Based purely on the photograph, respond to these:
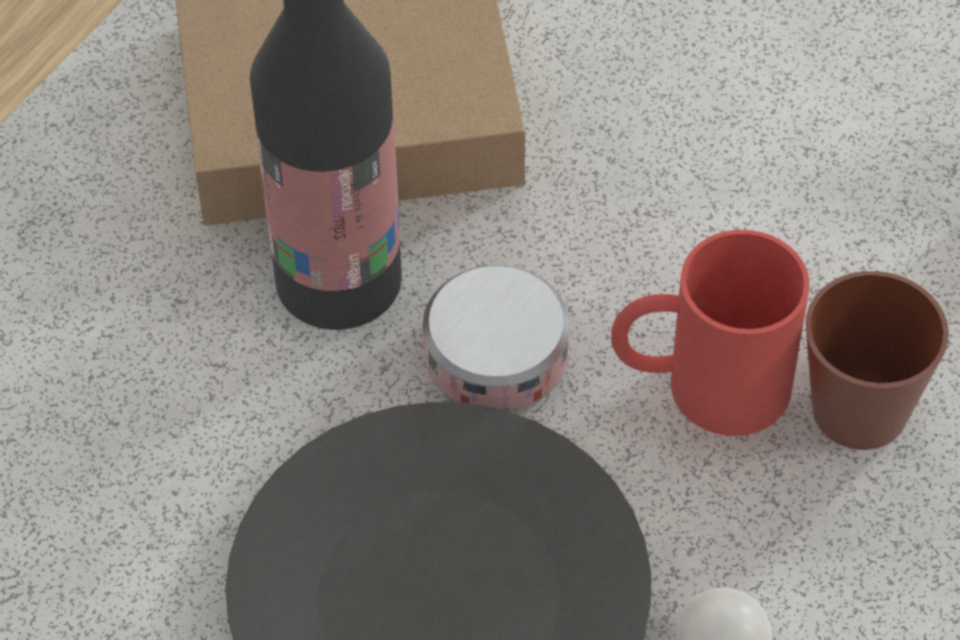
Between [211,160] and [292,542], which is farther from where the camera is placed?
[211,160]

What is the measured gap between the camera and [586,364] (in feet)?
4.86

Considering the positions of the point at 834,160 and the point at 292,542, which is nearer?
the point at 292,542

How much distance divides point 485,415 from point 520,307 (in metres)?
0.07

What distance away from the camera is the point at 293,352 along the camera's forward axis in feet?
4.88

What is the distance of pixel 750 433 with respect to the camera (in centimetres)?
145.2

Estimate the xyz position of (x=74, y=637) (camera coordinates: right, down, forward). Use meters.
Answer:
(-0.220, 0.173, 1.381)

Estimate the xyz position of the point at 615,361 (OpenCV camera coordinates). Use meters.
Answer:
(0.079, 0.024, 1.482)

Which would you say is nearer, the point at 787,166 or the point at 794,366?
the point at 794,366

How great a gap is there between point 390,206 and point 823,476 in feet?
0.95

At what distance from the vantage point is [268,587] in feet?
4.54

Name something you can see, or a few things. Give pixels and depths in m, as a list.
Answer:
- cup (872, 348): 1.458 m
- mug (717, 356): 1.392 m

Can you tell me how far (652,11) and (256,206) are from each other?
298 millimetres

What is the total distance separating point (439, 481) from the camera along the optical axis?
56.27 inches

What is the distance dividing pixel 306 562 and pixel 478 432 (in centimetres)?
12.3

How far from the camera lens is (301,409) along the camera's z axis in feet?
4.80

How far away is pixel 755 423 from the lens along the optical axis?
1.44 metres

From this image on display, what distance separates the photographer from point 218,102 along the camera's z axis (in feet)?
5.02
